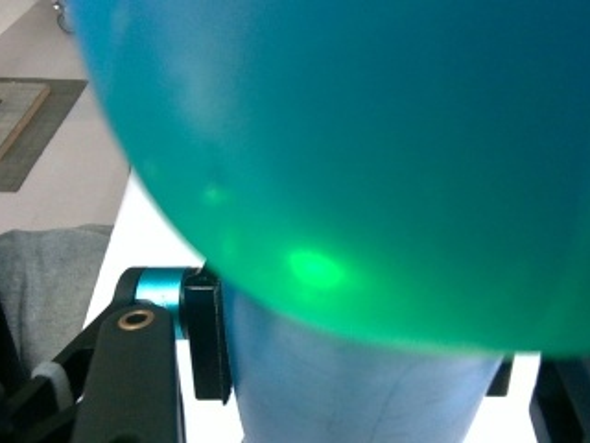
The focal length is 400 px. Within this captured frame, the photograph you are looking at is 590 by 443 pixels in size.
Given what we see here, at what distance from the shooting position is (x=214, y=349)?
88 millimetres

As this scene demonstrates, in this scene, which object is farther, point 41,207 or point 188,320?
point 41,207

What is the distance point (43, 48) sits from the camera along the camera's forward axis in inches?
75.95

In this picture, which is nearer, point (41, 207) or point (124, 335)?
point (124, 335)

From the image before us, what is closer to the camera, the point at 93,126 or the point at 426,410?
the point at 426,410

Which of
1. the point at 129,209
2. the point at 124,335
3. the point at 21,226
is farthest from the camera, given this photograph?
the point at 21,226

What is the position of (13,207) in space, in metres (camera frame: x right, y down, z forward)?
(-0.896, -0.044, 1.266)

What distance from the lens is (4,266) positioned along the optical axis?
13.24 inches

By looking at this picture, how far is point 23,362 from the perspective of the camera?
12.25 inches

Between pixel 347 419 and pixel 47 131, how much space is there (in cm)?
177.2

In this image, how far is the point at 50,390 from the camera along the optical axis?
7.0cm

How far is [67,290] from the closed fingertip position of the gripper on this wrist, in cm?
30.7

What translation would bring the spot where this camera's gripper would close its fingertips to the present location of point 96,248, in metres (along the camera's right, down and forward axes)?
(-0.191, 0.018, 0.255)

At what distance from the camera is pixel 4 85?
1.71 metres

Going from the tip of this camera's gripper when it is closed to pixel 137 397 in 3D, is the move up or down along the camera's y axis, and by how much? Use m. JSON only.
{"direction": "down", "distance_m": 0.018}

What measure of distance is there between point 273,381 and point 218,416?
0.13m

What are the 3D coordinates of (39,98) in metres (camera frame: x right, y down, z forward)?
(-1.066, -0.512, 1.658)

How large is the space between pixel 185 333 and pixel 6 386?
290mm

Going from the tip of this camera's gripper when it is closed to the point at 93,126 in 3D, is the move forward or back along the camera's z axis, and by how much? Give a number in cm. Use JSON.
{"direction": "forward", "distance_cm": 142.9}

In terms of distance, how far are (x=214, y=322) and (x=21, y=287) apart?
32.3 cm

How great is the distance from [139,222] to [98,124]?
59.10 inches

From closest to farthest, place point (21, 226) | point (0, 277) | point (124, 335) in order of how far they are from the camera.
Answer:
point (124, 335)
point (0, 277)
point (21, 226)

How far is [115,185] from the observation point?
4.376ft

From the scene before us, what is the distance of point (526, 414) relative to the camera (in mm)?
185

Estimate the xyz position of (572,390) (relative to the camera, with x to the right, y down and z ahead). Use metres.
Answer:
(0.043, 0.026, 0.062)

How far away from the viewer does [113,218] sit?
4.070 ft

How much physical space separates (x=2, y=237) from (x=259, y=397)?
0.39 metres
